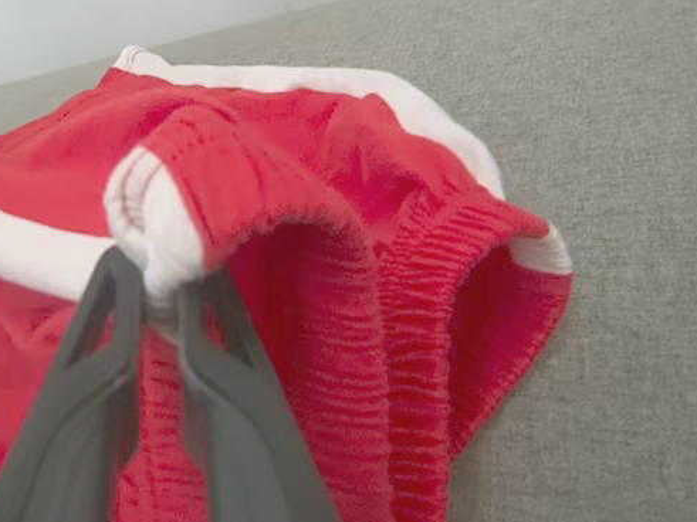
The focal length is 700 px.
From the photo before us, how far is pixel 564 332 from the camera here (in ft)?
0.626

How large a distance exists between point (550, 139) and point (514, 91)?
0.110 ft

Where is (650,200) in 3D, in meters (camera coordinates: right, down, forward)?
(0.081, -0.017, 0.214)

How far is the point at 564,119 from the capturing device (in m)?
0.249

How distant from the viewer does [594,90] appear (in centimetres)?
25.7

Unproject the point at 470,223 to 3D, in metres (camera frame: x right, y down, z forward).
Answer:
(0.025, -0.008, 0.159)

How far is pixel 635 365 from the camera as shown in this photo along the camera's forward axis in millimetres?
181

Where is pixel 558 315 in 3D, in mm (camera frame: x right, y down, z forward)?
(51, 13, 191)

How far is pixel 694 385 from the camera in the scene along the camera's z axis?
17.4cm

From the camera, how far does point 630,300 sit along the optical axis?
0.193 metres

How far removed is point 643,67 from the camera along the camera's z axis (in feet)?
0.852

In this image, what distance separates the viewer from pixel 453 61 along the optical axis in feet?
0.975

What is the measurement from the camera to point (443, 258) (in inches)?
6.04
